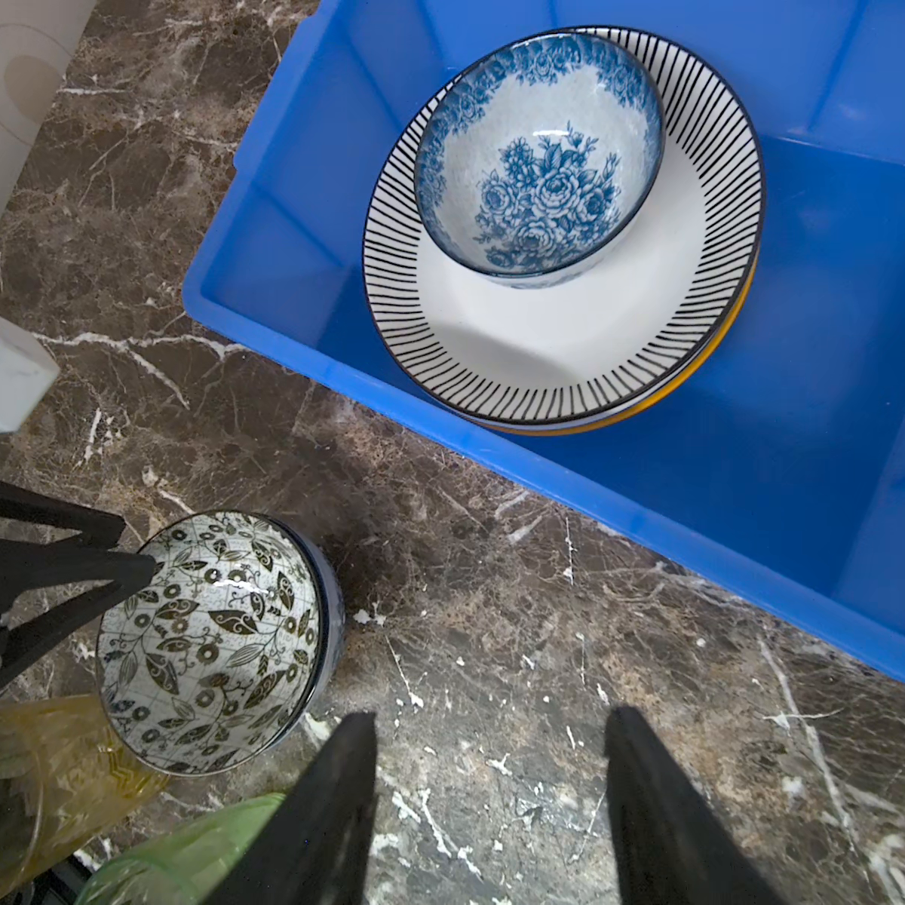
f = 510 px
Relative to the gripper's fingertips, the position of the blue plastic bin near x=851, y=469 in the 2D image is higher.
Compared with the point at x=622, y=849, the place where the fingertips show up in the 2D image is higher.
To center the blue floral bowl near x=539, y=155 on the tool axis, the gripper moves 3 centimeters to the right and 10 centimeters up.
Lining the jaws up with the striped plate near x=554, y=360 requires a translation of 4 centimeters to the right and 1 centimeter up.
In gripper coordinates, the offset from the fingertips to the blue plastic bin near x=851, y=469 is 18 centimeters to the right, 3 centimeters down and 15 centimeters forward.
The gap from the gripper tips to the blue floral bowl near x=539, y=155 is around 27 centimeters.
